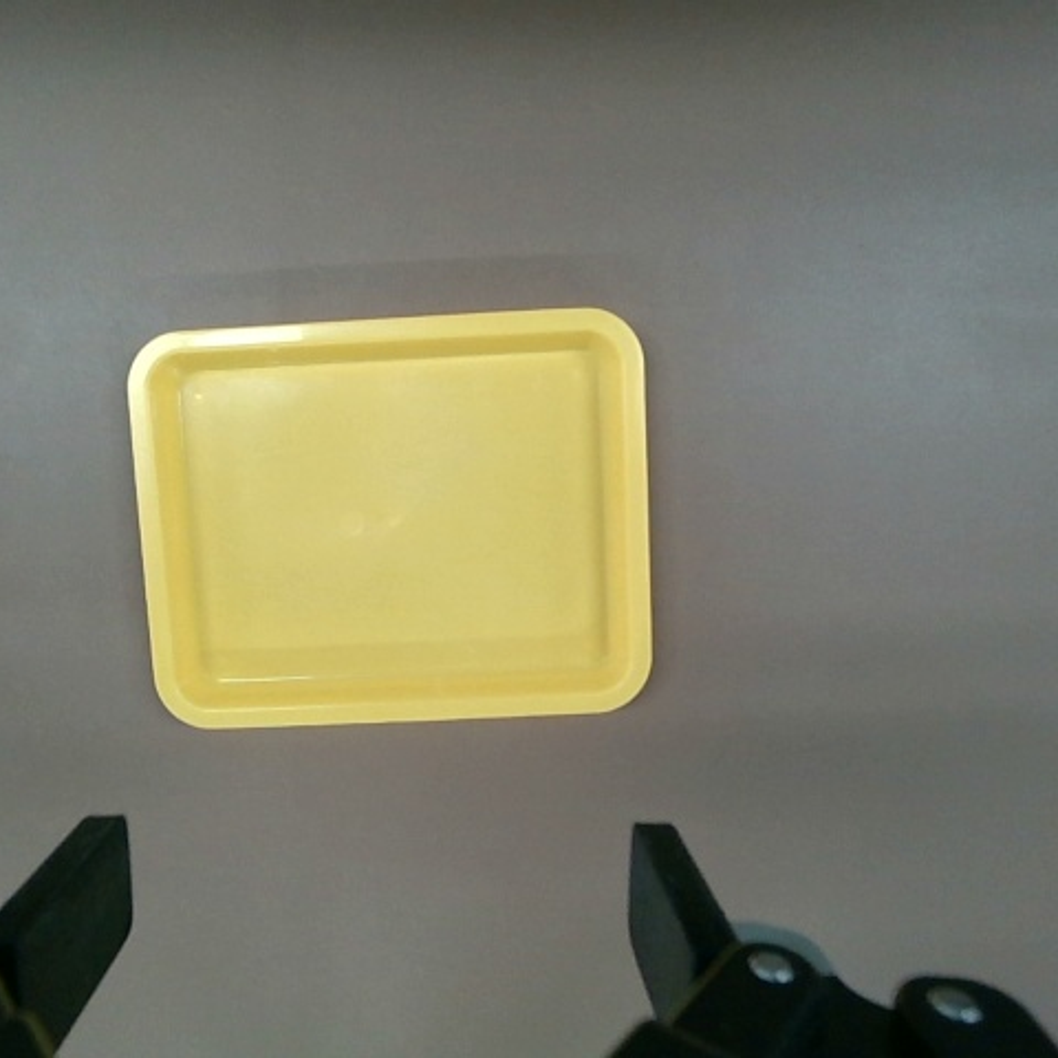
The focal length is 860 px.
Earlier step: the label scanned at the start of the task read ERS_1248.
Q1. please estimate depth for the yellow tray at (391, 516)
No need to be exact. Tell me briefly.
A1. The yellow tray at (391, 516) appears at a camera distance of 586 millimetres.

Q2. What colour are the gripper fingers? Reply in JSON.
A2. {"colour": "black"}

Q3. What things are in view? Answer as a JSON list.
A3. ["tray", "gripper fingers", "table surface"]

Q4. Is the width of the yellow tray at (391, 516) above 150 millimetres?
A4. yes

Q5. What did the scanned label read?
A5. The scanned label read ERS_1248.

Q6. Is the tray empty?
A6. Yes, it's empty.

